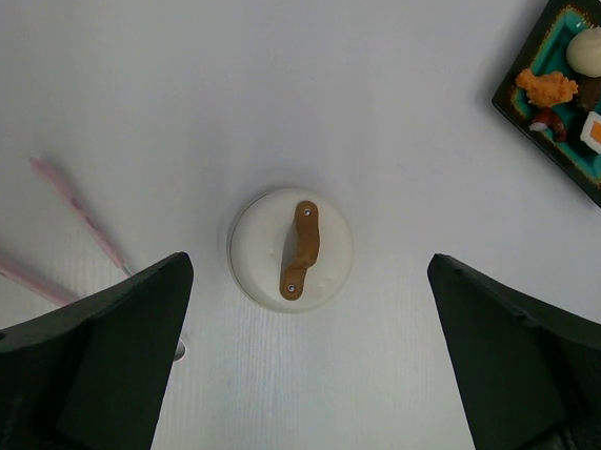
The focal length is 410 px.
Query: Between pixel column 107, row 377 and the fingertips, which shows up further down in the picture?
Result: pixel column 107, row 377
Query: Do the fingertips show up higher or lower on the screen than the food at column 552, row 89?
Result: lower
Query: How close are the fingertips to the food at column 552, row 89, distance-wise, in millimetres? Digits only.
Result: 399
